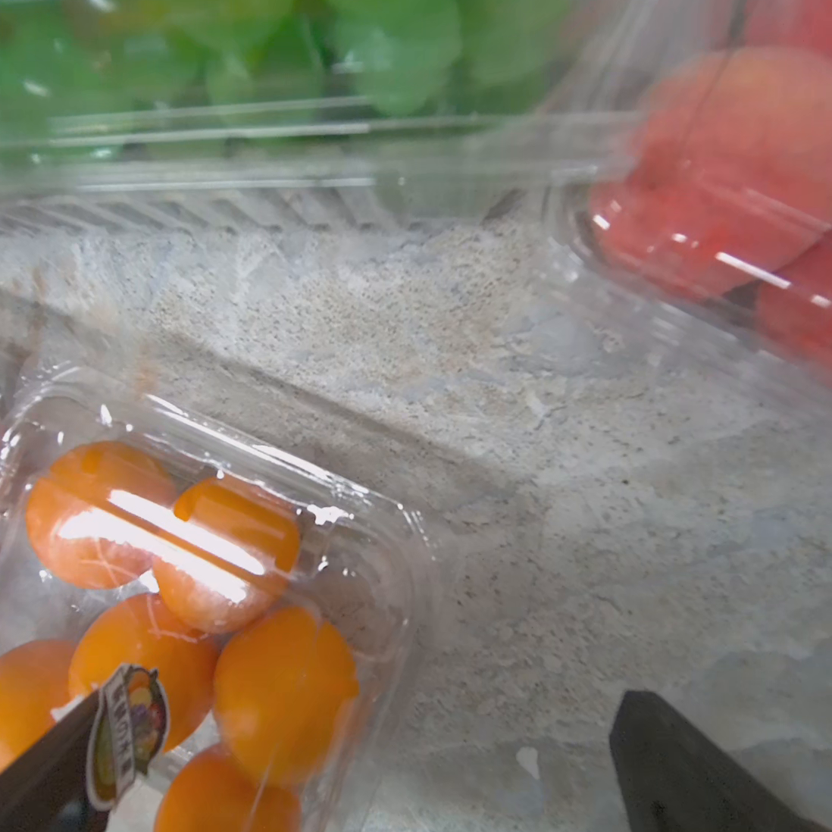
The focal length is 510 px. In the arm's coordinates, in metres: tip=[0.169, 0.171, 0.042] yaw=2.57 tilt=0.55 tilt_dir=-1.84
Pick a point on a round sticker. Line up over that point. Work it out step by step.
Round sticker: at (126, 729)
Going straight down, the gripper lands at: (394, 651)
Offset right in the image ≈ -0.039 m
Offset up in the image ≈ 0.001 m
Image right, in the arm's axes = (cos(yaw), sin(yaw)) = (cos(2.57), sin(2.57)) = (-0.841, 0.541)
Image up, in the arm's axes = (-sin(yaw), cos(yaw)) = (-0.541, -0.841)
Move = offset right × image right + offset up × image up = -0.039 × (-0.841, 0.541) + 0.001 × (-0.541, -0.841) = (0.032, -0.022) m
Target = tip + move = (0.169, 0.171) + (0.032, -0.022) = (0.201, 0.149) m
Distance to move = √(0.032² + (-0.022)²) = 0.039 m
Lined up to begin with (within 0.02 m)? 0.039 ≥ 0.02, so no
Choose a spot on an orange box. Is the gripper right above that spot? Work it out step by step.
Orange box: at (167, 568)
Going straight down, the gripper lands at: (394, 651)
Offset right in the image ≈ -0.049 m
Offset up in the image ≈ 0.021 m
Image right, in the arm's axes = (cos(yaw), sin(yaw)) = (cos(2.57), sin(2.57)) = (-0.841, 0.541)
Image up, in the arm's axes = (-sin(yaw), cos(yaw)) = (-0.541, -0.841)
Move = offset right × image right + offset up × image up = -0.049 × (-0.841, 0.541) + 0.021 × (-0.541, -0.841) = (0.030, -0.044) m
Target = tip + move = (0.169, 0.171) + (0.030, -0.044) = (0.199, 0.127) m
Distance to move = √(0.030² + (-0.044)²) = 0.053 m
Lined up (within 0.02 m)? 0.053 ≥ 0.02, so no
